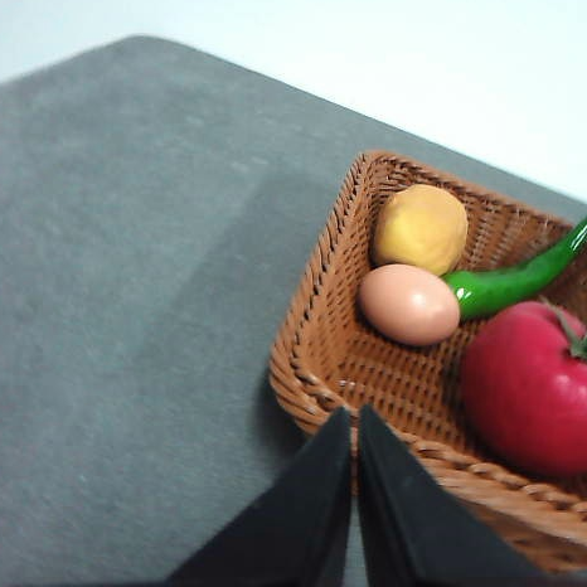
Q: The tomato located at (552, 393) gets reached by a sideways scan starting at the image centre if the scan goes which way, right or left?
A: Right.
Q: After releasing the green chili located at (522, 279), which way in the camera image should the wrist move to get to the egg located at (408, 305), right or left?
A: Left.
Q: With y pointing up, when moving the mouse from the yellow-orange fruit located at (421, 228) to the tomato located at (552, 393), is the vertical offset positive or negative?
A: Negative.
Q: Of two statements, 'the yellow-orange fruit located at (421, 228) is left of the centre' and 'the yellow-orange fruit located at (421, 228) is right of the centre', which is false, the second or the first?
A: The first.
Q: In image terms, which way, left or right, should the gripper shift to go from the green chili located at (522, 279) over to the egg located at (408, 305)?
A: Left.
Q: Would an arrow drawn from the gripper pointing toward the yellow-orange fruit located at (421, 228) aim to the right or left?
A: Right.
